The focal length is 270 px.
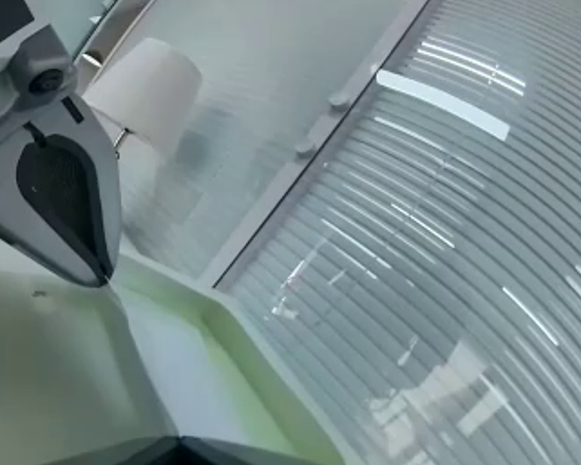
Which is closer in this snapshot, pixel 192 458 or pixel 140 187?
pixel 192 458

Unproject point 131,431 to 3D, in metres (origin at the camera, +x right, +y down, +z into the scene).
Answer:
(-0.086, 0.116, 0.112)

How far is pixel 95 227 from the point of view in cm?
13.4

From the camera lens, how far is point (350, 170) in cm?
39.9

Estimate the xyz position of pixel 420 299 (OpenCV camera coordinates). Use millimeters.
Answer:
(151, 69, 320)

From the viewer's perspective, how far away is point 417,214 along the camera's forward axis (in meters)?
0.353

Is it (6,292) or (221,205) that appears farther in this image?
(221,205)

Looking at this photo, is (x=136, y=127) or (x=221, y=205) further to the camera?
(x=221, y=205)

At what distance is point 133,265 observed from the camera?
0.228 meters

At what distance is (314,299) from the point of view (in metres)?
0.355

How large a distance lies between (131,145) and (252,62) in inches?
13.24

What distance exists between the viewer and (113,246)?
0.145 m

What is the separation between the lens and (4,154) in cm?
7.8

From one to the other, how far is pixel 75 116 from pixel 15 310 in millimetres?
135

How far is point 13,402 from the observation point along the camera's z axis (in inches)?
2.86

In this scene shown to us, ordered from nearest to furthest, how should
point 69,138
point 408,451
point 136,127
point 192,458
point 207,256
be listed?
point 192,458 → point 69,138 → point 408,451 → point 136,127 → point 207,256

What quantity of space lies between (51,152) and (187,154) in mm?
424

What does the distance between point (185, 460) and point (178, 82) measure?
47.4 cm

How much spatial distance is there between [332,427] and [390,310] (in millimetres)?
148

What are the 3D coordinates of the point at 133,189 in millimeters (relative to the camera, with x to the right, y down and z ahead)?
(-337, -113, 551)

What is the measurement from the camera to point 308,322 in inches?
13.62

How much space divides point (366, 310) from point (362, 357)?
0.180ft

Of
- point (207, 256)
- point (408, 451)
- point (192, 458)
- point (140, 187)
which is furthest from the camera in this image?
point (140, 187)
